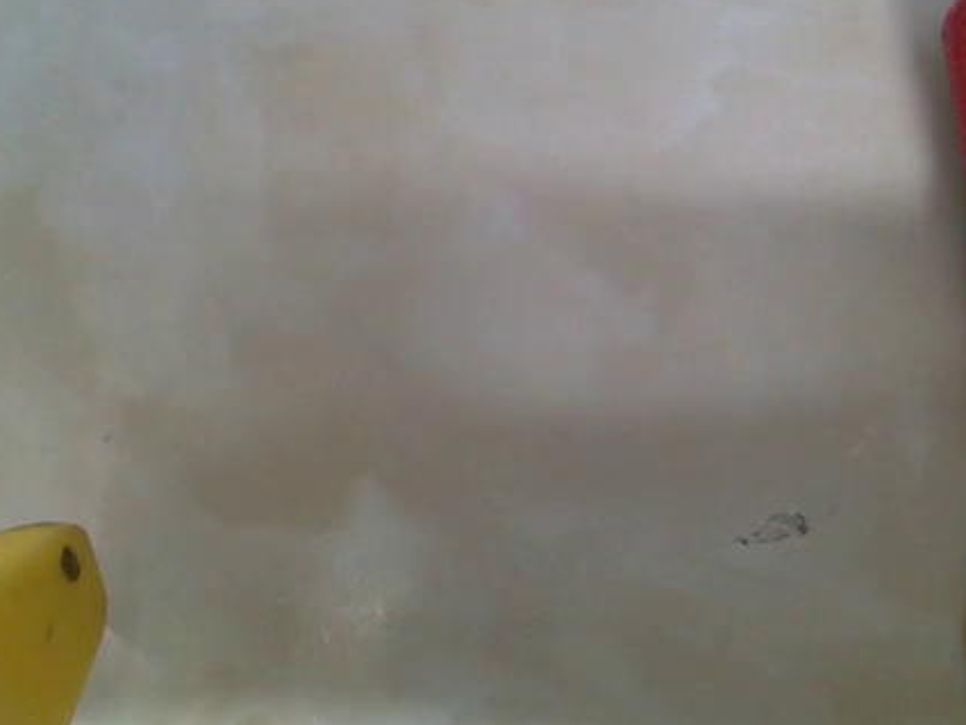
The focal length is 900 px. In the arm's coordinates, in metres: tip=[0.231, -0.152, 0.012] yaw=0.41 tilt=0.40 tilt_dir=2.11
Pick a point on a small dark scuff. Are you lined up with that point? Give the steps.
Small dark scuff: at (778, 532)
Spot straight below the gripper: (544, 565)
Error right in the image ≈ 0.025 m
Error up in the image ≈ 0.004 m
Image right, in the arm's axes = (cos(yaw), sin(yaw)) = (cos(0.41), sin(0.41)) = (0.917, 0.399)
Image up, in the arm's axes = (-sin(yaw), cos(yaw)) = (-0.399, 0.917)
Move = error right · image right + error up · image up = 0.025 · (0.917, 0.399) + 0.004 · (-0.399, 0.917) = (0.021, 0.014) m
Goal = tip + move = (0.231, -0.152) + (0.021, 0.014) = (0.252, -0.138) m
Length of the move = √(0.021² + 0.014²) = 0.025 m
Lined up (within 0.02 m)? 0.025 ≥ 0.02, so no
